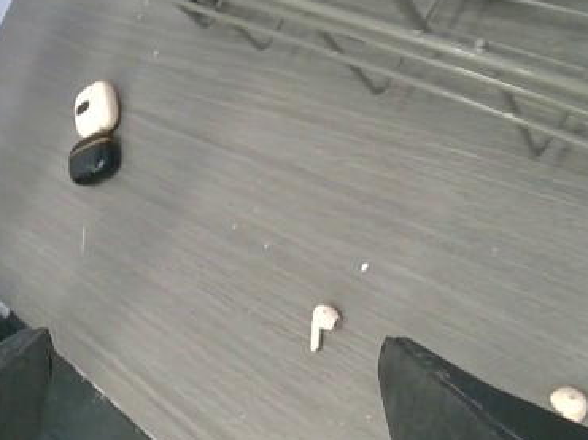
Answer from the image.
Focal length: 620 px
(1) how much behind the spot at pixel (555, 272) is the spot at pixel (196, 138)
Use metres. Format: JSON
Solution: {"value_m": 0.164}
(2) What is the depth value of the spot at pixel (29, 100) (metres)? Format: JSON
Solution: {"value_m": 0.665}
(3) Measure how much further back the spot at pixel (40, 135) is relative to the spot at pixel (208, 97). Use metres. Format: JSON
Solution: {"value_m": 0.105}
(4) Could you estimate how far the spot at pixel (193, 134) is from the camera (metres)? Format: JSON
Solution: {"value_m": 0.530}
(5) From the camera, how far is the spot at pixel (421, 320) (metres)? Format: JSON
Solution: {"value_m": 0.389}
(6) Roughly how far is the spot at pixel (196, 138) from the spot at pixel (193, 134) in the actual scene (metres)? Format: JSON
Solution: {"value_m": 0.007}
